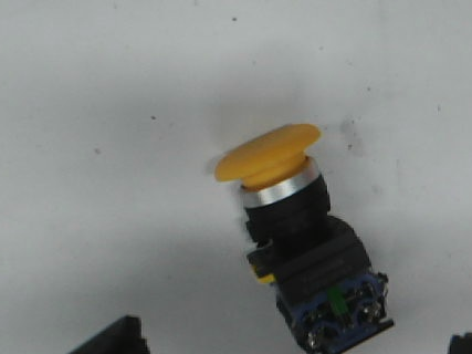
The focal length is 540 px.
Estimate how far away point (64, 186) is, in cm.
18.9
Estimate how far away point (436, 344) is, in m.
0.230
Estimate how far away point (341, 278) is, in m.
0.187
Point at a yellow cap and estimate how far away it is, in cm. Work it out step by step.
Pixel: (269, 159)
Edge pixels: (226, 181), (319, 134)
Size in the image = √((319 − 226)² + (181 − 134)²) = 104 px
Actual size ≈ 3.5 cm
Depth = focal length × actual size ÷ size in the image = 540 × 3.5 ÷ 104 = 18.2 cm
